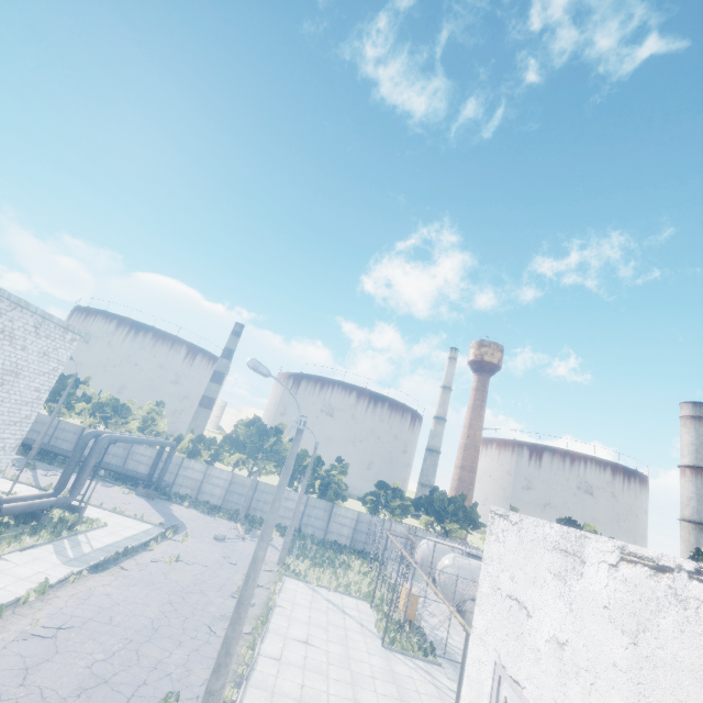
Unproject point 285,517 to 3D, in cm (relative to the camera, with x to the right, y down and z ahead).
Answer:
(-718, 1799, 3800)

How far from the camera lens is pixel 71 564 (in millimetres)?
16734

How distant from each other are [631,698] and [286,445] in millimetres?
38374

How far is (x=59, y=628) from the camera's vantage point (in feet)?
39.8

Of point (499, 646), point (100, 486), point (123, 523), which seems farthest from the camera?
point (100, 486)

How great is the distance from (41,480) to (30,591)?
1974cm

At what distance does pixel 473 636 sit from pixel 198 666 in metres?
10.4

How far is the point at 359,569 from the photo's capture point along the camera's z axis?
29078 mm

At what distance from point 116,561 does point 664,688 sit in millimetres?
22523

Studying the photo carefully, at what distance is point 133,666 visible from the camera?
37.7ft

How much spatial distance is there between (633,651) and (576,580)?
1209mm

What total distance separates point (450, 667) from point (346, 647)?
5820mm

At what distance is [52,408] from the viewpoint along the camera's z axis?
44.2 m

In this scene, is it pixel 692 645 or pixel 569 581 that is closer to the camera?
pixel 692 645

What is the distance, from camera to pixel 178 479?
3841 centimetres

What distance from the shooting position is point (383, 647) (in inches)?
705

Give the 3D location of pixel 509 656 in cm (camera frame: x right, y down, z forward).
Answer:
(296, 573, 661)

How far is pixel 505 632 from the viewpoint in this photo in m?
6.91

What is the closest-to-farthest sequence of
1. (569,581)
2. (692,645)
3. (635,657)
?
(692,645) → (635,657) → (569,581)

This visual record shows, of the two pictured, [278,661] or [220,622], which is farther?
[220,622]

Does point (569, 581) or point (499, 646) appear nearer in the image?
point (569, 581)

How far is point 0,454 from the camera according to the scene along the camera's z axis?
70.1 ft

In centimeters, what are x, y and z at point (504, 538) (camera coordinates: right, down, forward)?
(344, 421, 790)
